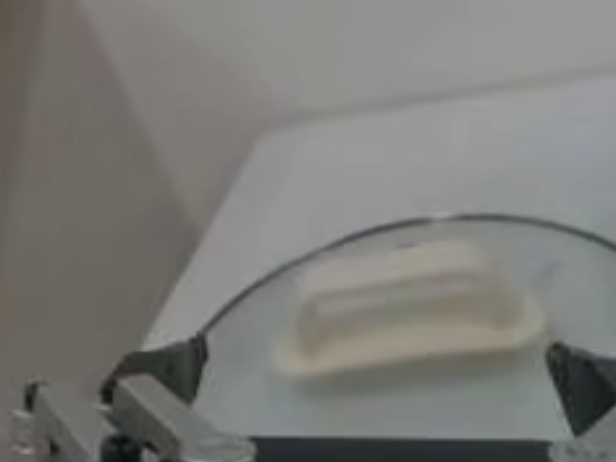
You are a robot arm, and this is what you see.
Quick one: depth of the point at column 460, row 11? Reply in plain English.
Roughly 71 centimetres.
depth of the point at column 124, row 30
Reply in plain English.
The camera is 79 centimetres from the point at column 124, row 30.
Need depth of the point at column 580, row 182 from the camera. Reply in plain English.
57 centimetres, roughly.
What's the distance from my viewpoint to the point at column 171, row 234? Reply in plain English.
Depth: 89 centimetres.
